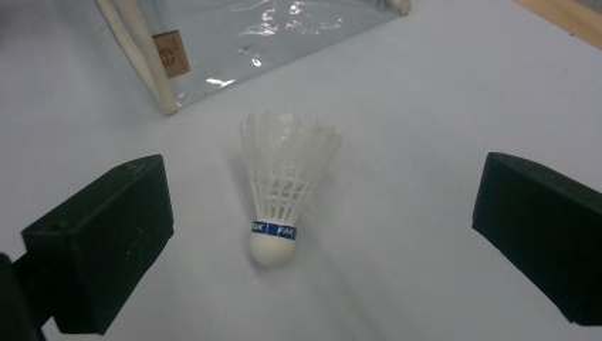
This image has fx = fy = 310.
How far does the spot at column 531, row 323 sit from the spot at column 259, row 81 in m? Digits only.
0.240

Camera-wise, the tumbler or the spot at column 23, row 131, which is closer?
No tumbler visible

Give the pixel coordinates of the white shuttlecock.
column 284, row 191

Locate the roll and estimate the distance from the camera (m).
Roll not visible

